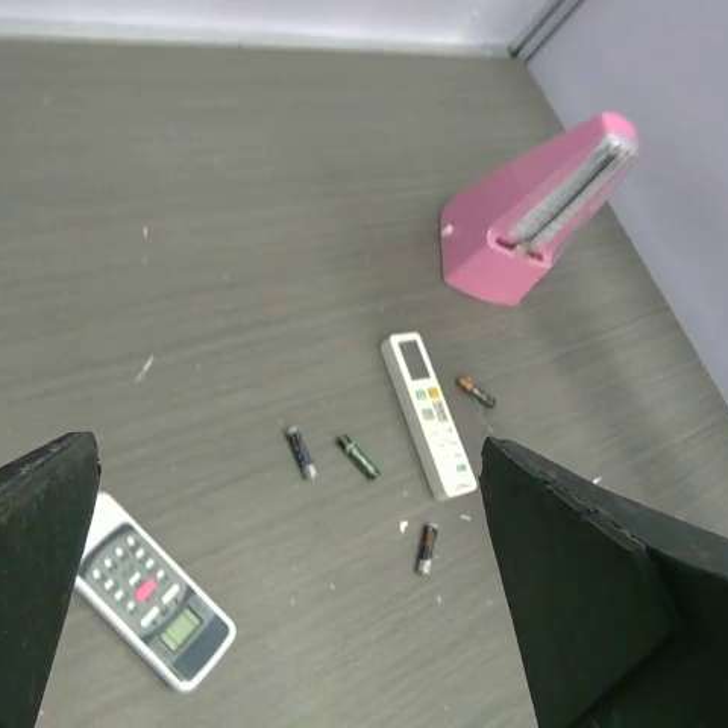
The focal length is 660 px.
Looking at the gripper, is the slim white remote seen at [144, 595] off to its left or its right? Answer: It's left for the slim white remote seen at [144, 595].
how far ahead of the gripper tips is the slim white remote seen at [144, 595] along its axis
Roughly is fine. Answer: The slim white remote seen at [144, 595]: 7 cm.
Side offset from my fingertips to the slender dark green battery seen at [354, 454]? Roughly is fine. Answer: Roughly 5 cm right.
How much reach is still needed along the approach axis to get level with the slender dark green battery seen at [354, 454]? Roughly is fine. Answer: Something like 21 cm.
